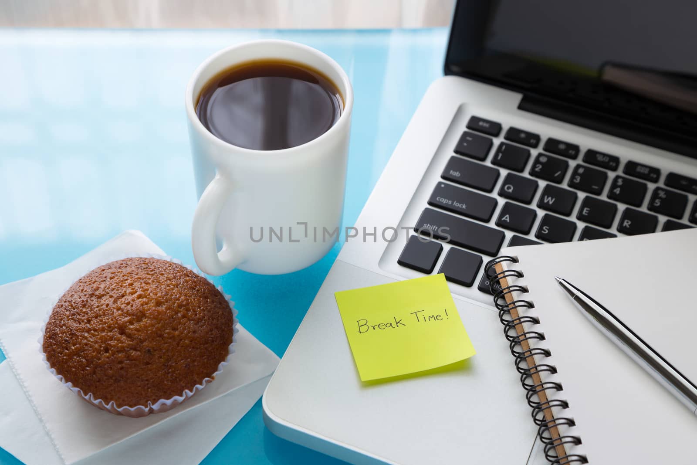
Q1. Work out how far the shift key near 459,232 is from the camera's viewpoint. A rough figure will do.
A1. 50 centimeters

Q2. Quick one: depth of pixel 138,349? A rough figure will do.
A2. 44 centimeters

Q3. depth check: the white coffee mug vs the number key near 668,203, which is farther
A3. the number key

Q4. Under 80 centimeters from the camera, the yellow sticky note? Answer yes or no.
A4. yes

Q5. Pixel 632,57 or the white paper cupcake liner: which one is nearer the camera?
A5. the white paper cupcake liner

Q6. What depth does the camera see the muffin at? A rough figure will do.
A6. 44 centimeters

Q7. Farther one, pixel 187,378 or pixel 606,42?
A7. pixel 606,42

